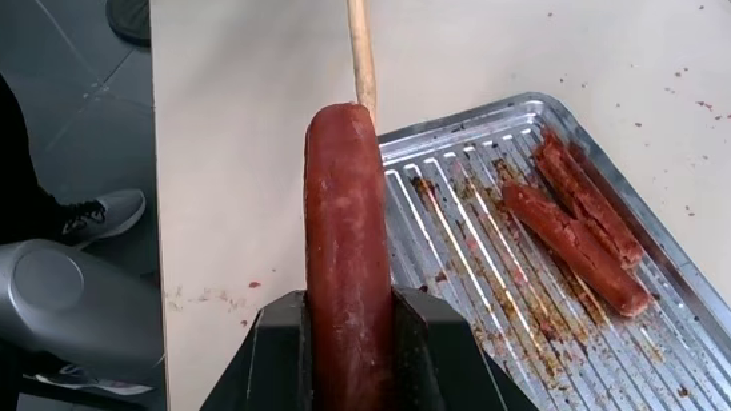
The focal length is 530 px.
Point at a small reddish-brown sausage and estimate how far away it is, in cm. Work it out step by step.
Pixel: (562, 171)
Edge pixels: (540, 145), (635, 265)
Size in pixels = √((635 - 540)² + (265 - 145)²) = 153 px
Real size ≈ 8.3 cm
Distance = focal length × real size / size in pixels = 530 × 8.3 / 153 = 28.8 cm
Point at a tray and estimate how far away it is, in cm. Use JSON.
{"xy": [647, 398], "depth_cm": 23.3}
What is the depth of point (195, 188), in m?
0.311
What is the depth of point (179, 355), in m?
0.263
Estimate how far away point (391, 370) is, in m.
0.085
